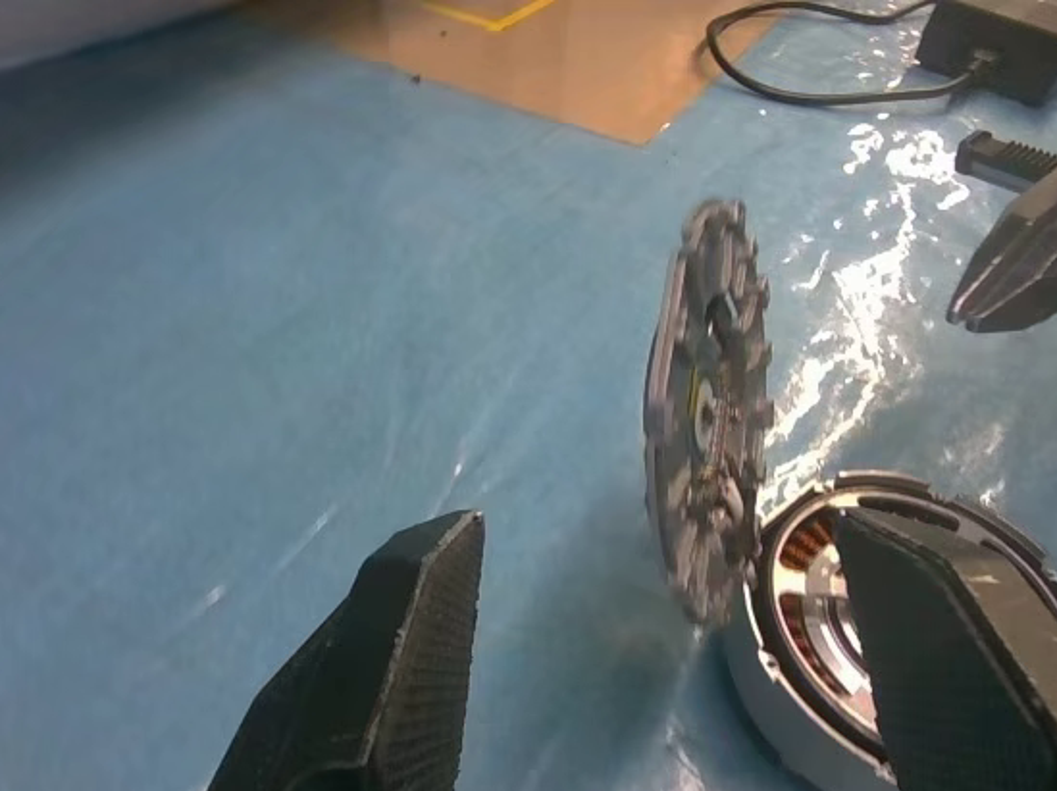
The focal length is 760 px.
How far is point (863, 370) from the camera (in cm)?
31.0
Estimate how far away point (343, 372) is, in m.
0.28
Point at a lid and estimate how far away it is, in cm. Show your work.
Position in the image: (703, 462)
Edges: (709, 203), (709, 624)
Size in the image = 624 - 203 = 421 px
Physical size ~ 8.9 cm
Distance from the camera = focal length * physical size / size in the image = 760 * 8.9 / 421 = 16.1 cm
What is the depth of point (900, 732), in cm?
8.7
